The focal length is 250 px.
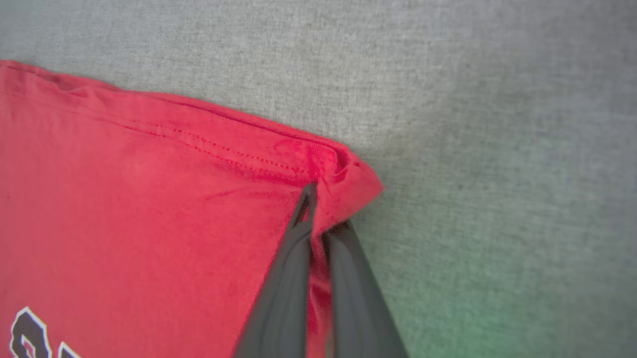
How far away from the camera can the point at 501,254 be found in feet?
0.235

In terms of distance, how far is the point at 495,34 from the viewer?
0.229 feet

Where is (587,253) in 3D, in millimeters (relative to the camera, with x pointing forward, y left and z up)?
(63, -75, -22)

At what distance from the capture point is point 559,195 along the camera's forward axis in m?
0.066

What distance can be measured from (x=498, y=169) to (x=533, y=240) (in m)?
0.023

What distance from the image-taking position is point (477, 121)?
0.242 ft

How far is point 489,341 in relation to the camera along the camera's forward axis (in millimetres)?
72

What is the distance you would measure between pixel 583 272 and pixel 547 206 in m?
0.021

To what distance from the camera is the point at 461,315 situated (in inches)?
2.97

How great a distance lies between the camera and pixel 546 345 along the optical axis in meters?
0.066

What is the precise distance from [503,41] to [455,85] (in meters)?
0.017

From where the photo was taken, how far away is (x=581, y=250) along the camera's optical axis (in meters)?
0.064

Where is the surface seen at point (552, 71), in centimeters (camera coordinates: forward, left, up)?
(6.5, -6.6, 2.9)

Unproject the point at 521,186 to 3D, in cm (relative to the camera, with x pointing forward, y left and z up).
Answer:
(6.9, -5.9, -0.3)

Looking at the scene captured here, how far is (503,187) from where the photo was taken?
0.233ft

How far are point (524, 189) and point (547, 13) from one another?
50mm

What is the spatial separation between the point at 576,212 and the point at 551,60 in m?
0.043

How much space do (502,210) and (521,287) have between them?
2.3 cm
